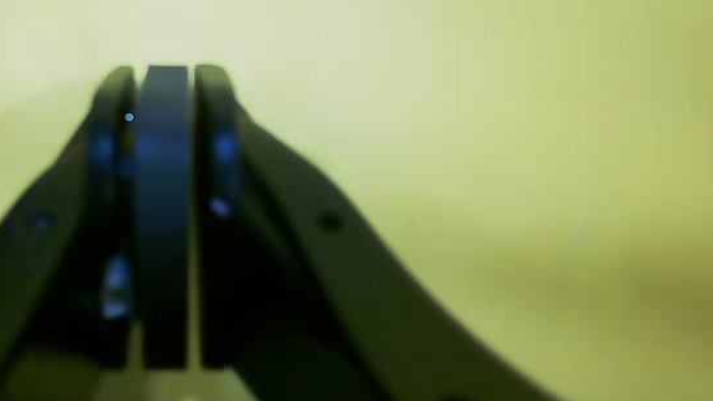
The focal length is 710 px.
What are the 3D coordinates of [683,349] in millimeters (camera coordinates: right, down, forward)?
(69, 32, 172)

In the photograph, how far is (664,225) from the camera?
0.163 m

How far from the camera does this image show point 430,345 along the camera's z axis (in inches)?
2.70

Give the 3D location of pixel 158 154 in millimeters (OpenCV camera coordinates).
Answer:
(-26, -6, 91)

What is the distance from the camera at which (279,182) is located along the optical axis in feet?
0.296

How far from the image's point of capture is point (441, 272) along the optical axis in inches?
6.21

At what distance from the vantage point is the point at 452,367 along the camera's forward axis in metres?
0.066

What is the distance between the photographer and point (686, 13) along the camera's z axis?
15.2 cm

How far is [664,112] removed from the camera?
0.157m

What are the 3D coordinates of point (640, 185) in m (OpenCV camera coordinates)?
(0.057, -0.004, 0.160)

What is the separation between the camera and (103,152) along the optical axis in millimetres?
92

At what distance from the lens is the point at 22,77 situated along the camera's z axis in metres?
0.133
